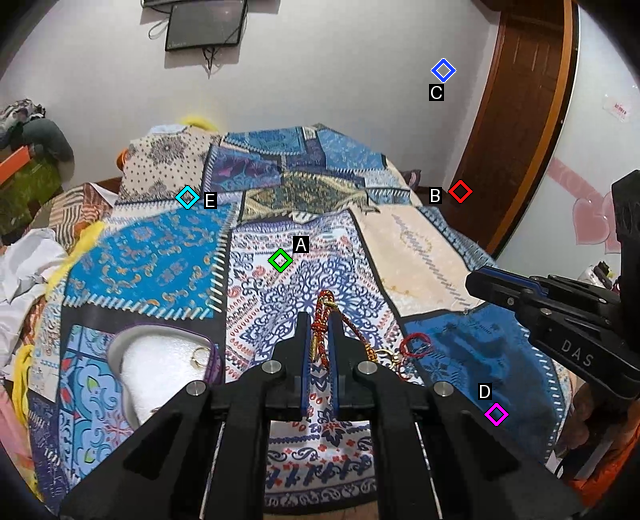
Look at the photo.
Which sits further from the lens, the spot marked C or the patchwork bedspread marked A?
the spot marked C
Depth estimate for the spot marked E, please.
about 454 millimetres
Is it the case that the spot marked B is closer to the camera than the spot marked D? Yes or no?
no
